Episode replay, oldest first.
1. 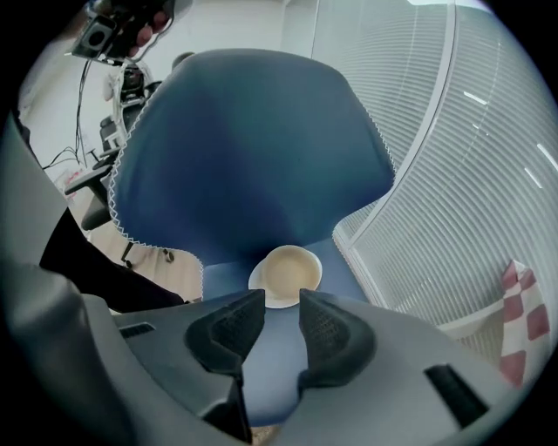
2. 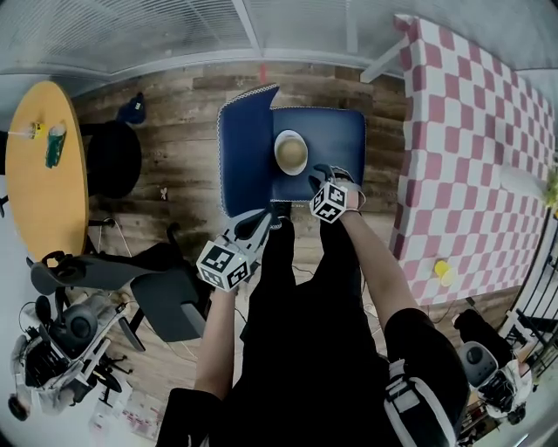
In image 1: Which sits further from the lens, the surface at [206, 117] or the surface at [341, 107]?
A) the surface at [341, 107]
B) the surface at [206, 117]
A) the surface at [341, 107]
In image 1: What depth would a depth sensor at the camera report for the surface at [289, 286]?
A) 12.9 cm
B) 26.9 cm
B) 26.9 cm
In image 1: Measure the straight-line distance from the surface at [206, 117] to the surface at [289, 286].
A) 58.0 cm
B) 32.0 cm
B) 32.0 cm
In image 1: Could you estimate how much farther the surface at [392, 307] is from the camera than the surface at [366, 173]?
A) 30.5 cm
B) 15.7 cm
A) 30.5 cm
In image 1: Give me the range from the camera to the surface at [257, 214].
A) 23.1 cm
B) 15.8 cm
A) 23.1 cm
